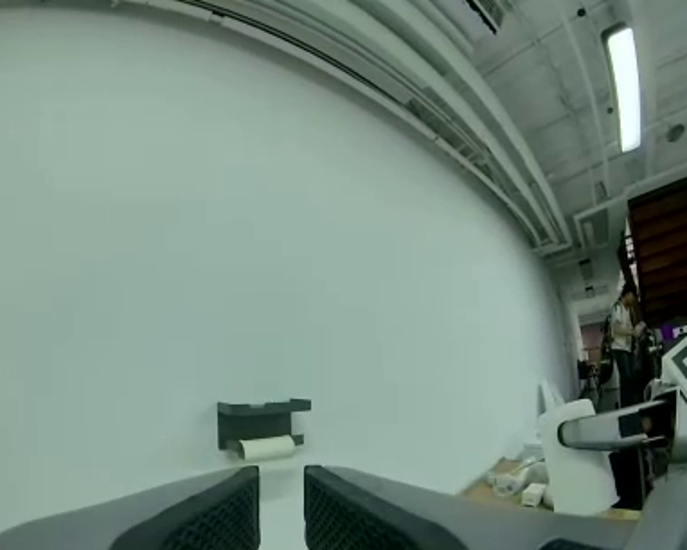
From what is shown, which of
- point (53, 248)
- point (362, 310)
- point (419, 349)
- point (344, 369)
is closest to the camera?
point (53, 248)

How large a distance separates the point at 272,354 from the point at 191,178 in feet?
1.604

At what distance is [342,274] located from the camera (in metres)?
0.836

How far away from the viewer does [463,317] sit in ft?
4.272

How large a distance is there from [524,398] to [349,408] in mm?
1756

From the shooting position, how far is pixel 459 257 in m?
1.487

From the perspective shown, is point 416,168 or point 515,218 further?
point 515,218

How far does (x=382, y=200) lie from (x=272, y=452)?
994mm

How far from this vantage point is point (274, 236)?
0.716 metres

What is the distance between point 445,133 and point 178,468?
7.411 feet

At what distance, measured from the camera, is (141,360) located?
1.328 feet

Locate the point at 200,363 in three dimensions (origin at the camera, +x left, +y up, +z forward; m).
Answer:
(0.289, -0.176, 0.478)

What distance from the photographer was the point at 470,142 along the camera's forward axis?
1.888 m

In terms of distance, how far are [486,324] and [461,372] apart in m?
0.475

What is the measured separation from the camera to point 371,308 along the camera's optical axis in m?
0.871

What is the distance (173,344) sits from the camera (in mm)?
457

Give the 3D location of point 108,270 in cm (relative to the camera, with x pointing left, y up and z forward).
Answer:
(45.8, 3.1, 42.0)

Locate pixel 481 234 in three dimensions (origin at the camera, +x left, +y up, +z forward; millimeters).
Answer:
(-957, 301, 1900)

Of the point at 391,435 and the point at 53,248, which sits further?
the point at 391,435

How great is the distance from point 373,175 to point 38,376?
4.135 feet

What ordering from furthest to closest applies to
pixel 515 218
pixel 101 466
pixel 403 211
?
pixel 515 218, pixel 403 211, pixel 101 466

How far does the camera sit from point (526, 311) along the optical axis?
7.367 feet

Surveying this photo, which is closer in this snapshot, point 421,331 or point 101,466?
point 101,466
